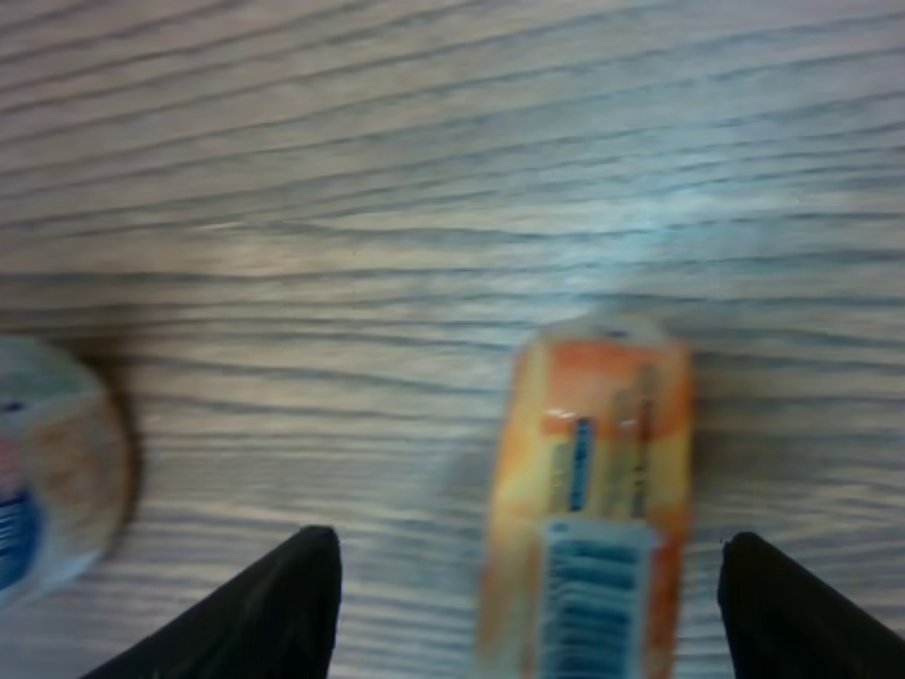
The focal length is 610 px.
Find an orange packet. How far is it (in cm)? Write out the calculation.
Location: (589, 491)
Edge pixels: (493, 492), (687, 508)
Apparent span = √((687 - 493)² + (508 - 492)²) = 195 px
Real span ≈ 2.7 cm
Distance = focal length · real span / apparent span = 610 · 2.7 / 195 = 8.4 cm
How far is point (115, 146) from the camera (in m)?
0.157
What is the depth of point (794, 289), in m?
0.129
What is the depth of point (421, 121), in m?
0.143
